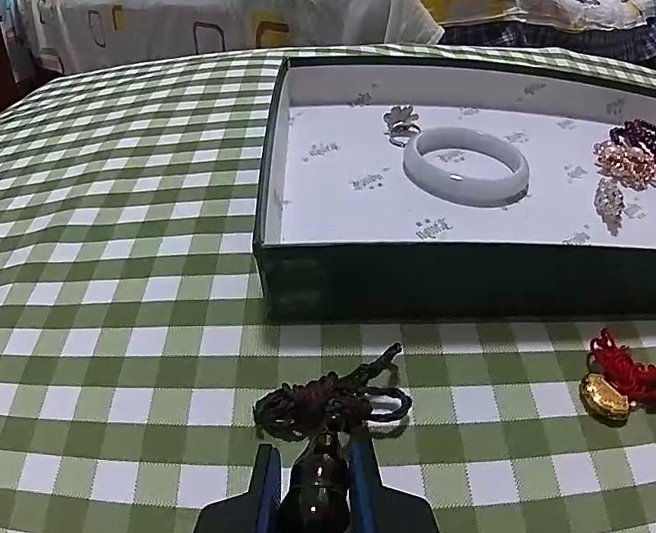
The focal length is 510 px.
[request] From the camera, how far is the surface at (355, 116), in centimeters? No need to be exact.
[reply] 32 centimeters or so.
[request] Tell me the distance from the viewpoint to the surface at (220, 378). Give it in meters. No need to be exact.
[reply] Looks like 0.17 meters.
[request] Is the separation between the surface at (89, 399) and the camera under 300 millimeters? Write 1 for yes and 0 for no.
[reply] 1
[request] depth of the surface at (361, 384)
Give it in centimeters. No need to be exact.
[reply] It's about 16 centimeters away.
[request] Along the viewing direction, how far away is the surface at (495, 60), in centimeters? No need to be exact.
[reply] Maybe 50 centimeters.
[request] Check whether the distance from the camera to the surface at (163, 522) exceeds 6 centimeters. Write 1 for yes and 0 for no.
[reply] 1
